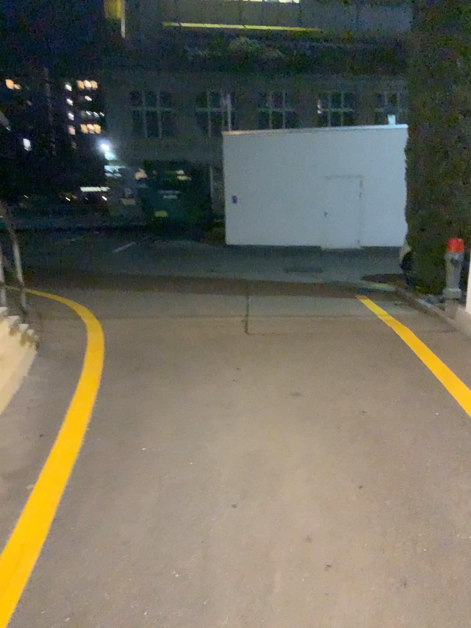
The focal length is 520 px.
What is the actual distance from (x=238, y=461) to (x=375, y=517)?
2.64 feet

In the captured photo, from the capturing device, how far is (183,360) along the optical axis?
4535 millimetres

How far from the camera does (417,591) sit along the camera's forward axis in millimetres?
1906

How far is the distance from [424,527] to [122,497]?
1.38 m

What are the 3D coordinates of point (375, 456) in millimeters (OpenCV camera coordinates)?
(770, 815, 2842)

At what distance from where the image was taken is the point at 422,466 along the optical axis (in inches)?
108

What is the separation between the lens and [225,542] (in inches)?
85.9

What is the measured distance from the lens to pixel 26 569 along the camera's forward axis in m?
2.04

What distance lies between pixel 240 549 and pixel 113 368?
8.16 ft

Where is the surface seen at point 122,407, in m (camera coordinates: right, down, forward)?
(-0.77, 0.69, 3.56)

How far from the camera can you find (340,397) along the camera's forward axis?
12.0 feet

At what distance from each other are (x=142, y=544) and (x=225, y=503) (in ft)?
1.48

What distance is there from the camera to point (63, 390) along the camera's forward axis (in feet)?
12.7

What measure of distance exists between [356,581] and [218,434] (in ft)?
4.42

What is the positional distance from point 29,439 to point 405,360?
2.98 metres

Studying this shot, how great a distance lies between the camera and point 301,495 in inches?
98.3

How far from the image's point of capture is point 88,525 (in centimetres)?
231

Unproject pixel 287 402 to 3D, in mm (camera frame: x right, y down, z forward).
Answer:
(365, 661, 3611)
